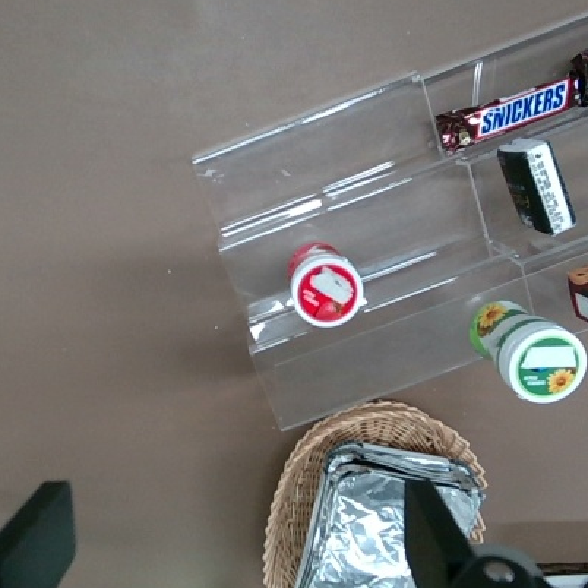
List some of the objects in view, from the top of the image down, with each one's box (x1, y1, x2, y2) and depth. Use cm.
chocolate bar: [436, 73, 587, 154]; 50.1 cm
white red-lidded container: [288, 243, 364, 328]; 40.6 cm
white green-lidded container: [470, 301, 587, 404]; 35.9 cm

